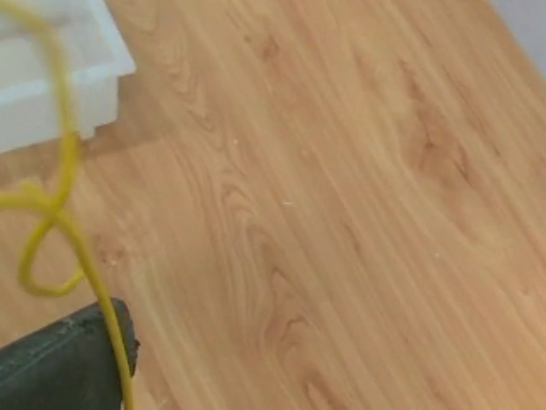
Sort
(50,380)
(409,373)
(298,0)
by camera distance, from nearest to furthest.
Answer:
(50,380), (409,373), (298,0)

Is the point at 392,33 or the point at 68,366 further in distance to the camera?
the point at 392,33

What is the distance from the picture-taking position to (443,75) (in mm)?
655

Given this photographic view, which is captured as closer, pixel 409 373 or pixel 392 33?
pixel 409 373

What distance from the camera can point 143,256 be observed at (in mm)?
531

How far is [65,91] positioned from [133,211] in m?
0.100

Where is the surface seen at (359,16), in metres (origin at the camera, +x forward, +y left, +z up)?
(0.669, -0.081, 0.172)

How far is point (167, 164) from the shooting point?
0.567 metres

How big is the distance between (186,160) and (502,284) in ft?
0.878

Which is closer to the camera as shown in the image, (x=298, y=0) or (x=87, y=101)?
(x=87, y=101)

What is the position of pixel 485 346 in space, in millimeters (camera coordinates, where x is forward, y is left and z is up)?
(543, -164, -109)

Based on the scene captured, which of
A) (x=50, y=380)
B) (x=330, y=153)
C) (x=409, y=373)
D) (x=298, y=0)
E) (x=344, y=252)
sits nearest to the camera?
(x=50, y=380)

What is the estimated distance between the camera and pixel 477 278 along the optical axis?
568mm

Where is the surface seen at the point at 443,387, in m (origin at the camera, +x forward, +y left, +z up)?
(0.523, -0.126, -0.134)

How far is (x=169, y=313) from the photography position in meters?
0.515

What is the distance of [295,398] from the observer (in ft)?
1.646

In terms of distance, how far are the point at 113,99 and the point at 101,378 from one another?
1.395 feet

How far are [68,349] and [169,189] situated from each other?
1.442ft

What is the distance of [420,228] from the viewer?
58.0cm

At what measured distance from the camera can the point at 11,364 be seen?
11.1cm

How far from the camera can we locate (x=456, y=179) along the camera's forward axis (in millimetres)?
607

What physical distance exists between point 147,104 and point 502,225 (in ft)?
0.996
